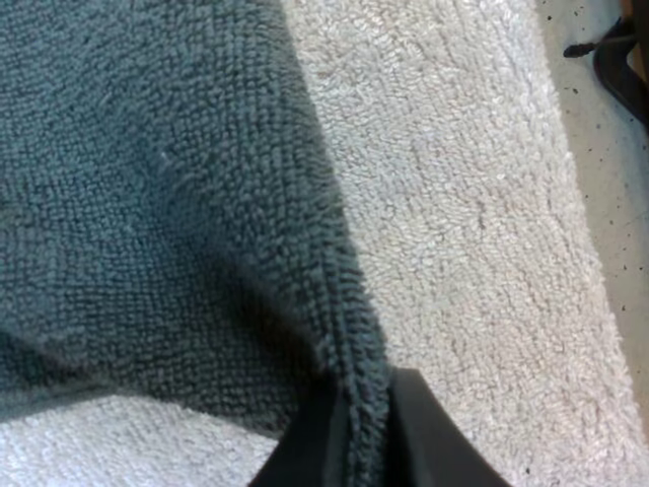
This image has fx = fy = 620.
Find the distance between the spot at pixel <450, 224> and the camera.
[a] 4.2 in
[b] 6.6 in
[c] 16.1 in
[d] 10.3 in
[b] 6.6 in
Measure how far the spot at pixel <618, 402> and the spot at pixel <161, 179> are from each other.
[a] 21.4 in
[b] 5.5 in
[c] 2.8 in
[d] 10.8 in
[b] 5.5 in
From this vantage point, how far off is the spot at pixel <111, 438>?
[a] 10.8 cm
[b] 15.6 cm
[b] 15.6 cm
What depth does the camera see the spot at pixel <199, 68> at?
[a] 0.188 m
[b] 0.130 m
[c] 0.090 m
[b] 0.130 m
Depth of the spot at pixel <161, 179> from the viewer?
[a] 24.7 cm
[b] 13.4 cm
[b] 13.4 cm
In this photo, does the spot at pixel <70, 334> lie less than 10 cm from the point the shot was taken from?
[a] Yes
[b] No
[b] No
